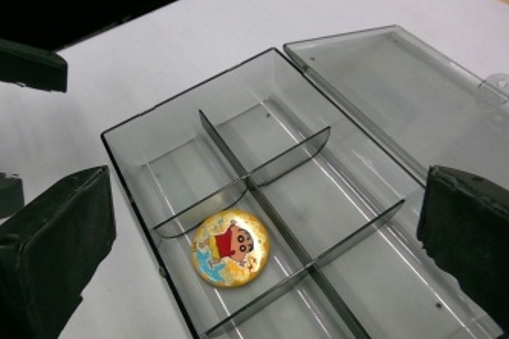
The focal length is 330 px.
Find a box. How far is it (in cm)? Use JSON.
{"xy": [298, 159], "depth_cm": 20.5}
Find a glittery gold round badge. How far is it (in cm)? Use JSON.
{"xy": [231, 248], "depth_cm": 18.2}
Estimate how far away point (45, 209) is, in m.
0.067
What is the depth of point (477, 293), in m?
0.073
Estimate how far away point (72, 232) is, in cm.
7.1
